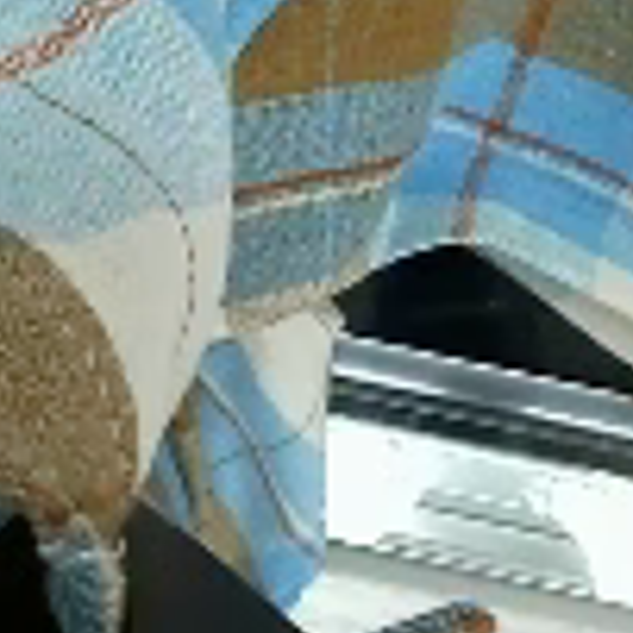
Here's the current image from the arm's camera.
the spot at pixel column 466, row 548 distance to camera:
0.410 m
distance from camera to the spot at pixel column 535, row 579:
0.413 m
the spot at pixel column 372, row 435 → the spot at pixel column 366, row 341 length:
0.029 m
